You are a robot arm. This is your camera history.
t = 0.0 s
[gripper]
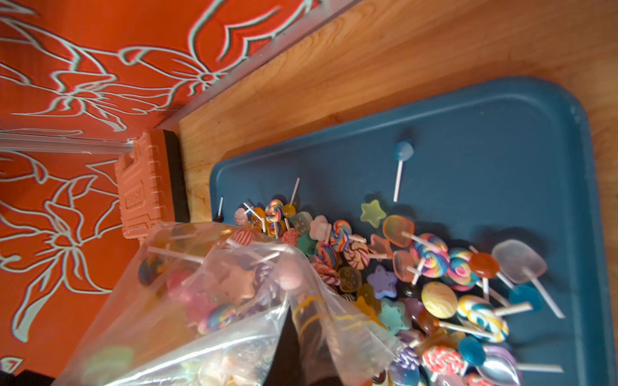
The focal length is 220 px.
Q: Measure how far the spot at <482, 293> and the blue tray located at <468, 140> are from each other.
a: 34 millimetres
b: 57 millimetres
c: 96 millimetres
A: c
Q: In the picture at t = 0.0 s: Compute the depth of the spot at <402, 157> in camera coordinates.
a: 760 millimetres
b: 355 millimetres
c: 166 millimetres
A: c
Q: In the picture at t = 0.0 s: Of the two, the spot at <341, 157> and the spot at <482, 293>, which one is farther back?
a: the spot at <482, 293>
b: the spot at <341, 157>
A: b
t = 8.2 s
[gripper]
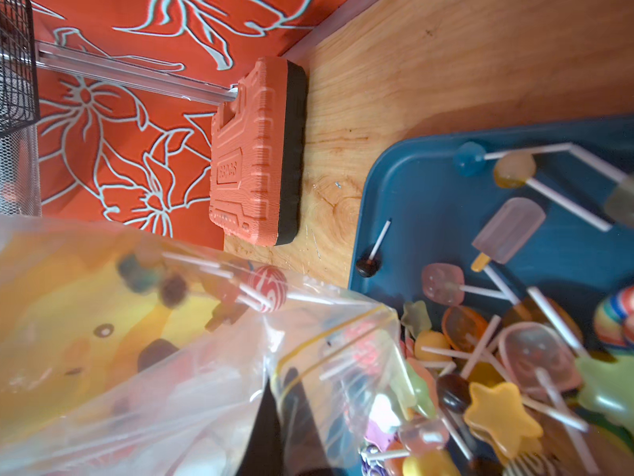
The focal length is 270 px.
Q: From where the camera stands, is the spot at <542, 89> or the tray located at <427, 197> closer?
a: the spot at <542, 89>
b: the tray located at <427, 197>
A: a
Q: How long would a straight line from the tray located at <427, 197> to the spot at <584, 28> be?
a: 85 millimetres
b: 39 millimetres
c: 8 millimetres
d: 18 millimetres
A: a
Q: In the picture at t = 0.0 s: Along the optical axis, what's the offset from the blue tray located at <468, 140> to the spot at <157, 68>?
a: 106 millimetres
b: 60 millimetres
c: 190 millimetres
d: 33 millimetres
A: c
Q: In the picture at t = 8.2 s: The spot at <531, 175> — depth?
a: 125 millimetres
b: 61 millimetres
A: a
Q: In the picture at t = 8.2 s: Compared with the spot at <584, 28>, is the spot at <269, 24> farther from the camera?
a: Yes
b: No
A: a
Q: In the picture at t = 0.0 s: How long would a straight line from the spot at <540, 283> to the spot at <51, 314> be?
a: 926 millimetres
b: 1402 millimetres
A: a
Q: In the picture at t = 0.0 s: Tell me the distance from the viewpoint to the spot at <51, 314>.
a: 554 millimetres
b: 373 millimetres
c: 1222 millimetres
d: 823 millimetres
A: a
